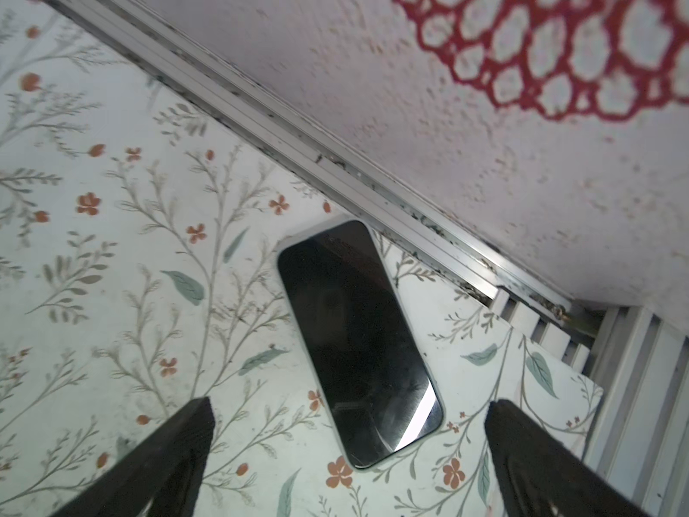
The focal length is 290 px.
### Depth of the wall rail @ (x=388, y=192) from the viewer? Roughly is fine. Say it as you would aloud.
Twenty-eight centimetres.

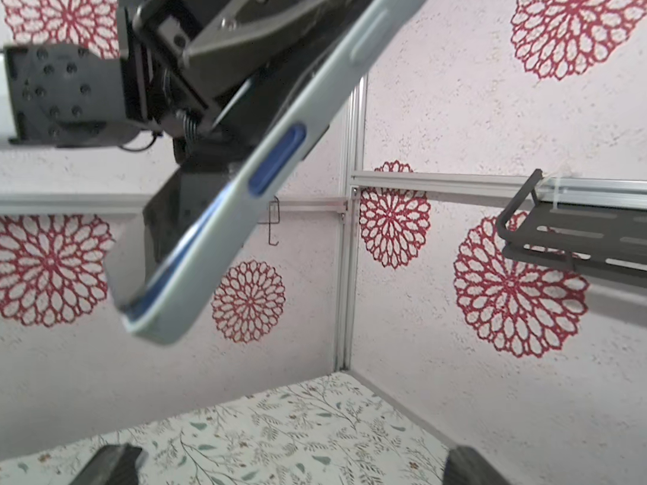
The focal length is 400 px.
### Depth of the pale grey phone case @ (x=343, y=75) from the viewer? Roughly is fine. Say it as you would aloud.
Eleven centimetres.

